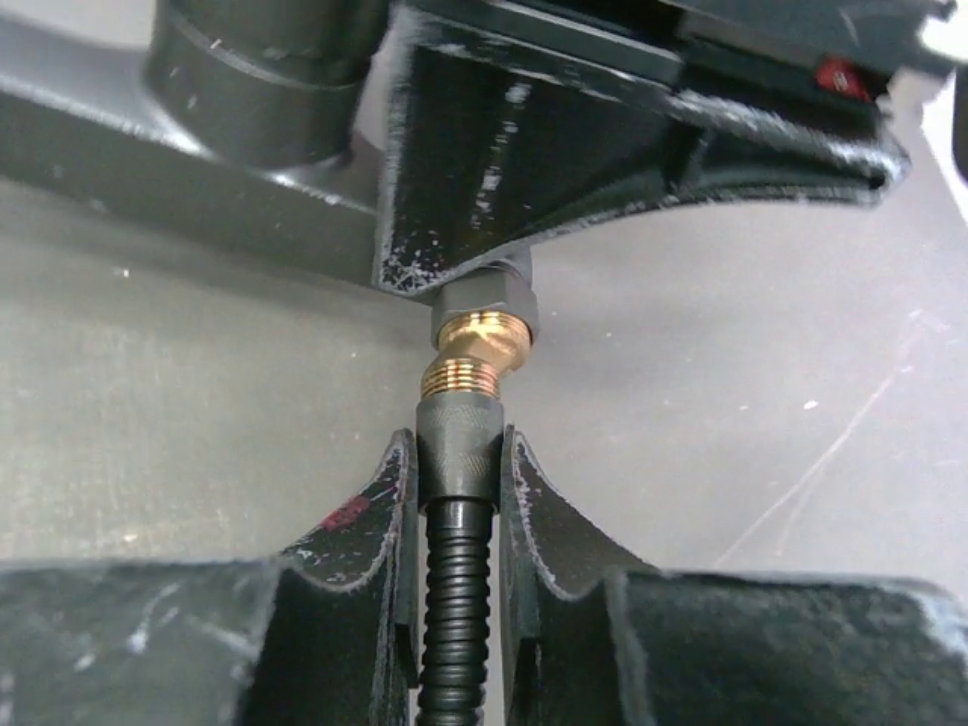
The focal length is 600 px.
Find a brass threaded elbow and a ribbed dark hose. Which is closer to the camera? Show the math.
Brass threaded elbow: pixel (486, 347), depth ≈ 15.2 cm
Ribbed dark hose: pixel (459, 522), depth ≈ 12.7 cm
Depths: 12.7 < 15.2
Answer: ribbed dark hose
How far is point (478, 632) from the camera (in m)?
0.120
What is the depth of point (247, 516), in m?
0.170
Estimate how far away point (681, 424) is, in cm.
26.0
